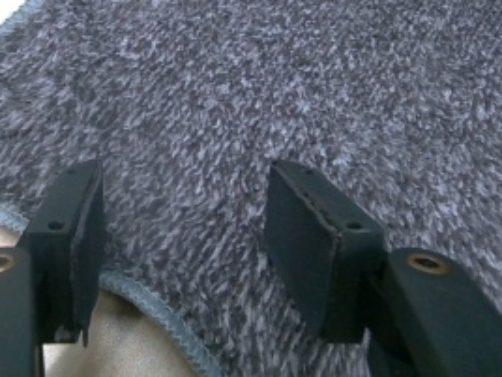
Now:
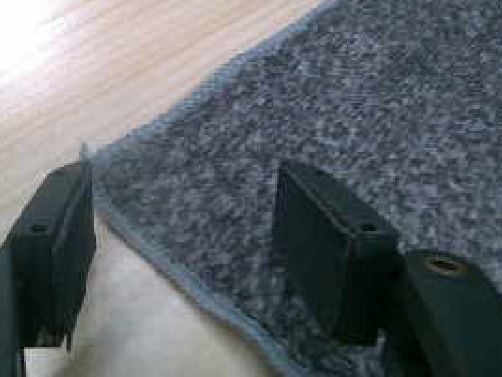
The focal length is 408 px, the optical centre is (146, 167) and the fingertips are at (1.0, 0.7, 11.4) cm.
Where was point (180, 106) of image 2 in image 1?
out of view
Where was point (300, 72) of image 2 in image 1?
out of view
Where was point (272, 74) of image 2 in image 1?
[81, 2]
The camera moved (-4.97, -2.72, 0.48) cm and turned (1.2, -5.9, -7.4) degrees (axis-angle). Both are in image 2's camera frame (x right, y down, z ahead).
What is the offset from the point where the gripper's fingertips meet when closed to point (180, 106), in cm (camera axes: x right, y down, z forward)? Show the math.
Match in image 1: out of view, so can't triangulate
Depth by eye: about 14.8 cm
Right of the camera = (x - centre x) * depth / focal length = (180 - 146) * 14.8 / 408 = 1.2 cm
Down from the camera = (y - centre y) * depth / focal length = (106 - 167) * 14.8 / 408 = -2.2 cm
From the fingertips = (right, down, depth) - fingertips = (1.2, -2.2, 14.8) - (1.0, 0.7, 11.4) = (0.2, -2.9, 3.4) cm
Would the fingertips close on that exact spot? no
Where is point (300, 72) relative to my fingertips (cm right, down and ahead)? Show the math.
Match in image 1: out of view, so can't triangulate
Depth by eye: about 16.2 cm
Right of the camera = (x - centre x) * depth / focal length = (300 - 146) * 16.2 / 408 = 6.1 cm
Down from the camera = (y - centre y) * depth / focal length = (72 - 167) * 16.2 / 408 = -3.8 cm
From the fingertips = (right, down, depth) - fingertips = (6.1, -3.8, 16.2) - (1.0, 0.7, 11.4) = (5.1, -4.5, 4.8) cm
Would the fingertips close on that exact spot? no
